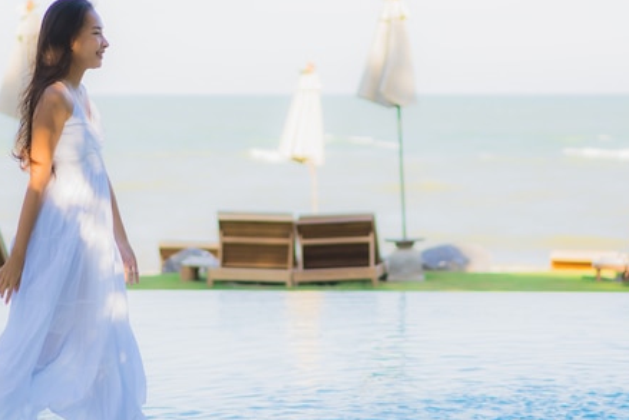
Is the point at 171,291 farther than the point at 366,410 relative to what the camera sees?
Yes

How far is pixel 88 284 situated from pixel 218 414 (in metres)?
1.94

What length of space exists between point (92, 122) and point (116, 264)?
1.37 feet

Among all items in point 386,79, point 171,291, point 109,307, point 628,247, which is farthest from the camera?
point 628,247

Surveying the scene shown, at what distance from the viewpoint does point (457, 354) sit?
7495mm

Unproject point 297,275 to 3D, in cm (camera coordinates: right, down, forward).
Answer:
(-14, 54, 1149)

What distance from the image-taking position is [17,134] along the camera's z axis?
4.07m

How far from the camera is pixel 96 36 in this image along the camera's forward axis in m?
4.04

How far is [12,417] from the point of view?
3997 millimetres

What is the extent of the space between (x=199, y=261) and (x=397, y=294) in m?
2.15

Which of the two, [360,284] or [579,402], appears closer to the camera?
[579,402]

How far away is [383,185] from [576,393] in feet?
118

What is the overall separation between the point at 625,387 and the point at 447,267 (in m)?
7.24

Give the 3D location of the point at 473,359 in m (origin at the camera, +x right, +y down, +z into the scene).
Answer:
(0.83, 0.77, 7.35)

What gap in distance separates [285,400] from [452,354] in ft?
5.22

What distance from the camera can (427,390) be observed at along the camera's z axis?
20.9 feet

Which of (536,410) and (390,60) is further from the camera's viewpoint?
(390,60)

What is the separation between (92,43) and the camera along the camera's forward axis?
4026 mm

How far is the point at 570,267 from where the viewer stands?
53.3 feet

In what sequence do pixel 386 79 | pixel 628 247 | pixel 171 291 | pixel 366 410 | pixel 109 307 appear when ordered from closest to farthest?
pixel 109 307, pixel 366 410, pixel 171 291, pixel 386 79, pixel 628 247

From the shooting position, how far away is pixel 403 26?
13.0 m

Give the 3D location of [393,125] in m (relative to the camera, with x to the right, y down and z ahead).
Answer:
(3.32, -3.56, 59.67)

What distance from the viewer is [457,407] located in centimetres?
596
